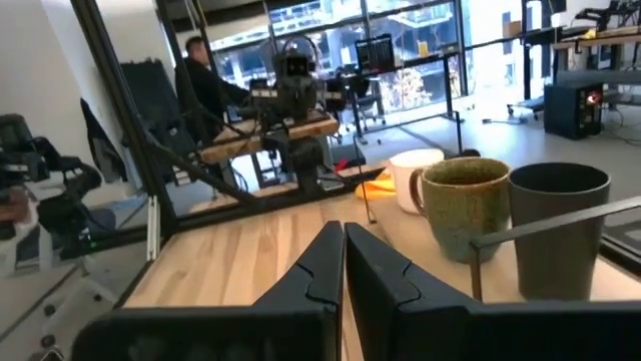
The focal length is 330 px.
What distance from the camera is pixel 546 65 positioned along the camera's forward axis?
3.593 m

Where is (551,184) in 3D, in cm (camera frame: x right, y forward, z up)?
(23.0, 32.0, -0.3)

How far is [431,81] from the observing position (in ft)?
14.092

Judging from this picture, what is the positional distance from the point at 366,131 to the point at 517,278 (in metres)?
4.319

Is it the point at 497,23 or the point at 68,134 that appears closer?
the point at 68,134

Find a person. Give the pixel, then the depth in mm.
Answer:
[205,84], 2419 mm

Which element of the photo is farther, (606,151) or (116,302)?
(606,151)

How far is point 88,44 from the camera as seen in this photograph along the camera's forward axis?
648 mm

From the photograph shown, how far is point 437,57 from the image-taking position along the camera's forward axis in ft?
13.313

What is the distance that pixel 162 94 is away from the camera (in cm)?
338.9

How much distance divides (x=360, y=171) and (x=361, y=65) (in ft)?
10.978

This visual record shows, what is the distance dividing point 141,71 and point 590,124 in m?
4.417

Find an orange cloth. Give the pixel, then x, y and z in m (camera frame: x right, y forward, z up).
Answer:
(373, 186), at (0.126, 0.768, -0.011)

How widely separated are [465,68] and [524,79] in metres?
0.684

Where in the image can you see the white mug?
(403,191)

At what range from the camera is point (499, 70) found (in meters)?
4.027

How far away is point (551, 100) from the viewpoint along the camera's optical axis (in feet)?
10.477

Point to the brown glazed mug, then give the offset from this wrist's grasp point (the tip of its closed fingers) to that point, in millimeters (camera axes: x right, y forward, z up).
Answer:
(468, 205), offset (159, 261, -8)

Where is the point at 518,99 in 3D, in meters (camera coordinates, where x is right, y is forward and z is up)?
(2.453, 3.987, 1.006)

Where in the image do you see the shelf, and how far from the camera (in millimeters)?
[501, 238], 222 millimeters

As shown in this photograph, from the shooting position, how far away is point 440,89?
4328 mm

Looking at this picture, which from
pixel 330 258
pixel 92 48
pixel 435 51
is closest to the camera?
pixel 330 258

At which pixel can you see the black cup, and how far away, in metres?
(560,226), 0.221 metres
